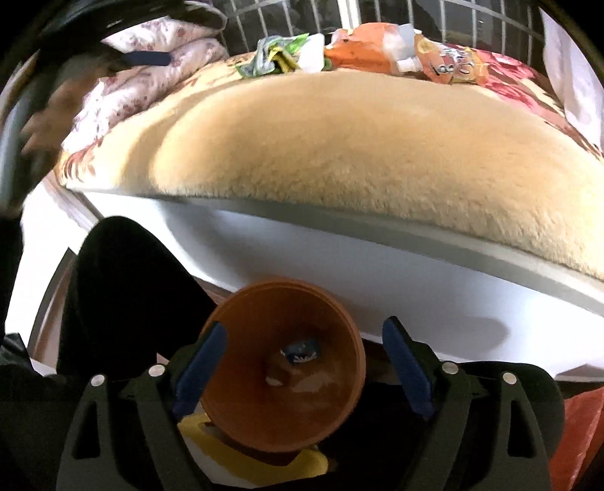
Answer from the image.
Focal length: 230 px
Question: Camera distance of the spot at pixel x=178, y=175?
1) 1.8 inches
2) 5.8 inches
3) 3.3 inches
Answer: 2

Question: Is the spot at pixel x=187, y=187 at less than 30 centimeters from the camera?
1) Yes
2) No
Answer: 1

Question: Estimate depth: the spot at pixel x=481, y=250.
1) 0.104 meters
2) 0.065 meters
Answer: 1

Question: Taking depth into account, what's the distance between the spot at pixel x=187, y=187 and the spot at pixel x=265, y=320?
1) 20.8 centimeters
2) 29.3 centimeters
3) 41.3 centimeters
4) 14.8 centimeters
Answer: 2

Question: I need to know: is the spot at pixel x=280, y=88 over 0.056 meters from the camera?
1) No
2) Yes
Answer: 2

